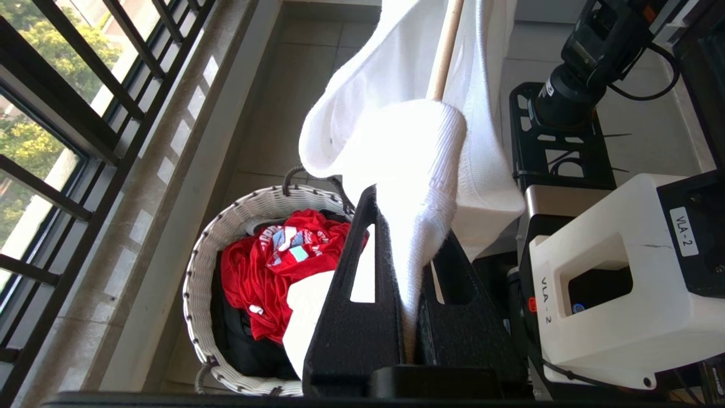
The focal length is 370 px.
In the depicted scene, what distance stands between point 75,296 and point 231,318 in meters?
0.312

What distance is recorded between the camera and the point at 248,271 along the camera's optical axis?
2.152 ft

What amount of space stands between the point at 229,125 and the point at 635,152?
128.3cm

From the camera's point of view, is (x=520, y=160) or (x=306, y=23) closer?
(x=520, y=160)

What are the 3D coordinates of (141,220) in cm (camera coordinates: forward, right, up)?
(76.2, -46.2, -2.5)

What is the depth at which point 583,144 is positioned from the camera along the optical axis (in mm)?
608

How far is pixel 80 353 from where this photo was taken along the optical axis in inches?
25.23

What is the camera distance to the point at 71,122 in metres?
0.667

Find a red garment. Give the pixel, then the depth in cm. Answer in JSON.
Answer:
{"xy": [266, 266], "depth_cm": 65.0}

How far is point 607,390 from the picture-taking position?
1.470 ft

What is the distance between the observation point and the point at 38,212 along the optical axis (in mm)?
692

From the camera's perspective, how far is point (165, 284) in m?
0.822

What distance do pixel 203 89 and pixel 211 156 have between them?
169 millimetres

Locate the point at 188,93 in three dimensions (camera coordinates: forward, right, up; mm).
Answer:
(925, -441, 291)

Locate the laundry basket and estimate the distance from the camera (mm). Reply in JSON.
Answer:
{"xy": [226, 226], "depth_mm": 715}

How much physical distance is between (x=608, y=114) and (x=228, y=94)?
125.8 cm

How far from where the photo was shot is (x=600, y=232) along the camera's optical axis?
1.232 feet

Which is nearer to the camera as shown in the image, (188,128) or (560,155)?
(560,155)

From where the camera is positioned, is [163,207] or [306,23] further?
[306,23]
